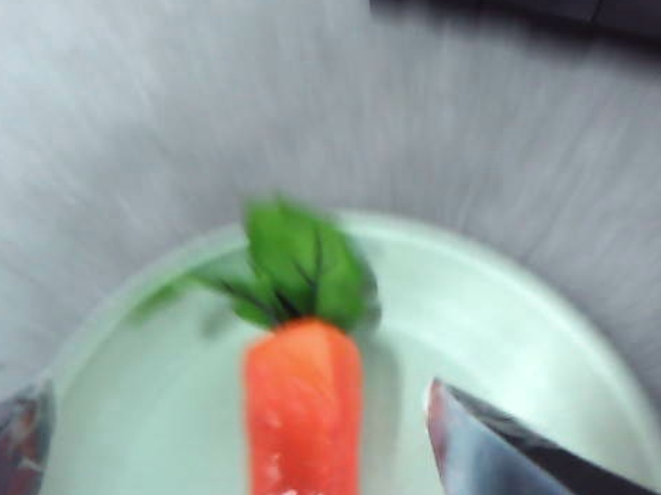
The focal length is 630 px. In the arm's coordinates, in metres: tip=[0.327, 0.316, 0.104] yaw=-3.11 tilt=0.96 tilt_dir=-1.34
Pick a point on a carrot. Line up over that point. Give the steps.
Carrot: at (302, 446)
Going straight down, the gripper lands at: (295, 469)
Gap right in the image ≈ 0.002 m
Gap up in the image ≈ 0.006 m
Image right, in the arm's axes = (cos(yaw), sin(yaw)) = (cos(-3.11), sin(-3.11)) = (-1.000, -0.032)
Image up, in the arm's axes = (-sin(yaw), cos(yaw)) = (0.032, -1.000)
Move = gap right * image right + gap up * image up = 0.002 * (-1.000, -0.032) + 0.006 * (0.032, -1.000) = (-0.002, -0.006) m
New position = tip + move = (0.327, 0.316) + (-0.002, -0.006) = (0.325, 0.310) m
Length of the move = sqrt((-0.002)^2 + (-0.006)^2) = 0.006 m
Lined up before moving (within 0.02 m)? 0.006 < 0.02, so yes
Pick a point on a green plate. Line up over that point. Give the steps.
Green plate: at (133, 473)
Going straight down, the gripper lands at: (295, 469)
Gap right in the image ≈ -0.066 m
Gap up in the image ≈ 0.012 m
Image right, in the arm's axes = (cos(yaw), sin(yaw)) = (cos(-3.11), sin(-3.11)) = (-1.000, -0.032)
Image up, in the arm's axes = (-sin(yaw), cos(yaw)) = (0.032, -1.000)
Move = gap right * image right + gap up * image up = -0.066 * (-1.000, -0.032) + 0.012 * (0.032, -1.000) = (0.066, -0.010) m
New position = tip + move = (0.327, 0.316) + (0.066, -0.010) = (0.393, 0.306) m
Length of the move = sqrt(0.066^2 + (-0.010)^2) = 0.067 m
Lined up before moving (within 0.02 m)? 0.067 >= 0.02, so no
